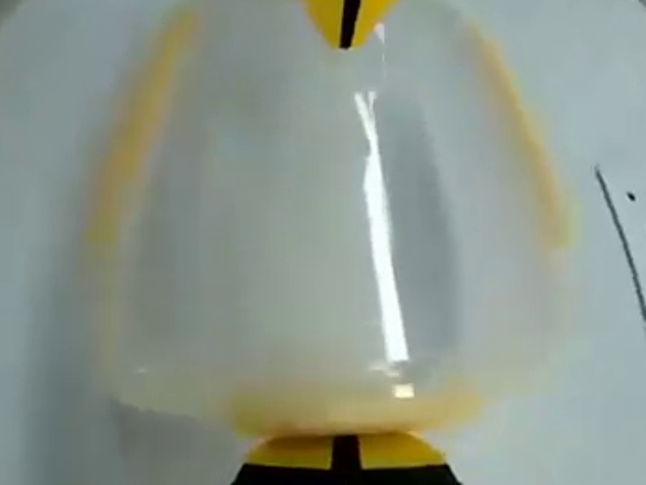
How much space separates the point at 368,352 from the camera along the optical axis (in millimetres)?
168

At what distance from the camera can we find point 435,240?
0.198 meters

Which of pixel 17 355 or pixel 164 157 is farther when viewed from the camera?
pixel 164 157

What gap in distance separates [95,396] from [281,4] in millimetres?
317

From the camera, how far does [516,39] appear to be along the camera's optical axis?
1.040 feet

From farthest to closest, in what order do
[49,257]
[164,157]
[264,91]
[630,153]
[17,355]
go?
1. [630,153]
2. [264,91]
3. [164,157]
4. [49,257]
5. [17,355]

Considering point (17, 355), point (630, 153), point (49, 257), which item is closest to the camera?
point (17, 355)

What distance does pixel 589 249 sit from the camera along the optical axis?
207 millimetres

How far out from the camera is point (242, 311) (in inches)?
6.71

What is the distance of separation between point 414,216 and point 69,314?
0.603 feet

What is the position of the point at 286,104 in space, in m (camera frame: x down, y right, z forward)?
(-0.085, -0.023, 0.232)

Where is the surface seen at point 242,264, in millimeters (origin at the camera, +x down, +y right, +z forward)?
(10, -38, 181)

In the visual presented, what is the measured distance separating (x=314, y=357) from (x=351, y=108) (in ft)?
0.502

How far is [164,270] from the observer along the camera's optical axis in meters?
0.175

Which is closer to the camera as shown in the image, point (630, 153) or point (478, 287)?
point (478, 287)

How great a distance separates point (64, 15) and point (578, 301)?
491 mm

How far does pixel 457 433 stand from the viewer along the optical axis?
0.153 metres

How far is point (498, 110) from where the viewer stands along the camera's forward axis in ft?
0.838

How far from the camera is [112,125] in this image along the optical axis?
214 mm

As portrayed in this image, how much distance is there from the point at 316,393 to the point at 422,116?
0.181 meters

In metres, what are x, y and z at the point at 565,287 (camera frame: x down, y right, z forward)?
(0.025, 0.138, 0.193)

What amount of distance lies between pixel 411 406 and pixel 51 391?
16.7 cm

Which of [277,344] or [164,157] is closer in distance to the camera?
[277,344]
